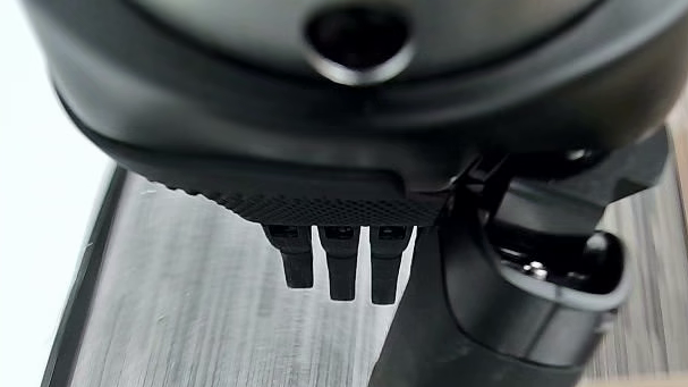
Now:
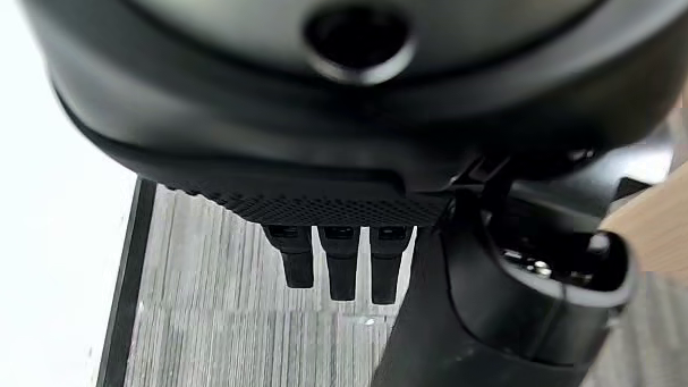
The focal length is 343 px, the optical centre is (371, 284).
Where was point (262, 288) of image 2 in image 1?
out of view
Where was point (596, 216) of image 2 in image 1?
on the gripper
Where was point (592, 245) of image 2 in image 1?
on the gripper
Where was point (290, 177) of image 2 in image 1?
on the gripper
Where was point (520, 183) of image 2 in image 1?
on the gripper
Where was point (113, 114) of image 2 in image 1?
on the gripper
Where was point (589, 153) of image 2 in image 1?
on the gripper
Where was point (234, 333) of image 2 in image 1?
out of view
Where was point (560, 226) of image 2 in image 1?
on the gripper
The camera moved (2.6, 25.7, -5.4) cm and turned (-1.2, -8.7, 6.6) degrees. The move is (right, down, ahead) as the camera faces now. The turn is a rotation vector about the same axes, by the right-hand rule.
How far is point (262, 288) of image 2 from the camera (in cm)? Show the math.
Match in image 1: out of view, so can't triangulate
Depth ≈ 59.7 cm
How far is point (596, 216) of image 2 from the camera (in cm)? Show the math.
Match in image 1: it moves with the camera, so can't triangulate
Depth ≈ 6.1 cm
